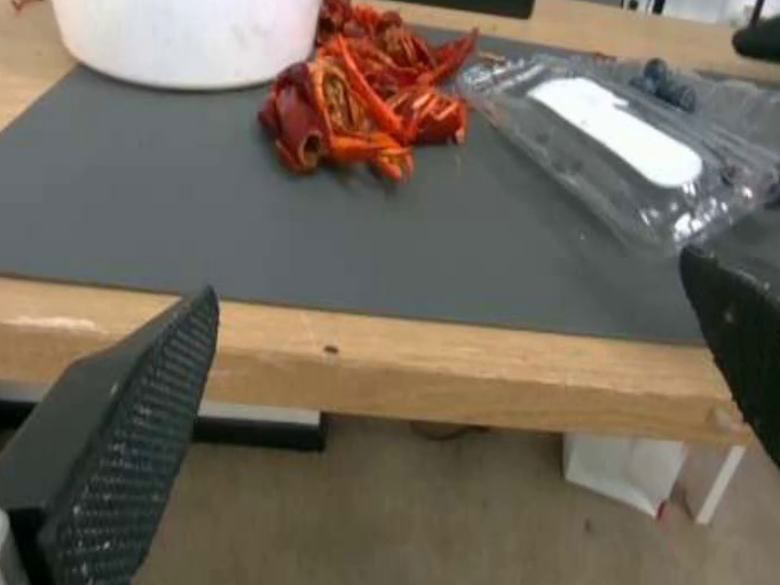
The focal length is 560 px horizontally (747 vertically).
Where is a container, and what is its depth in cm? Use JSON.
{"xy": [652, 150], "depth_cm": 32.3}
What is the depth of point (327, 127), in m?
0.324
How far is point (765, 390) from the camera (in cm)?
9.3
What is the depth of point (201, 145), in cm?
32.6
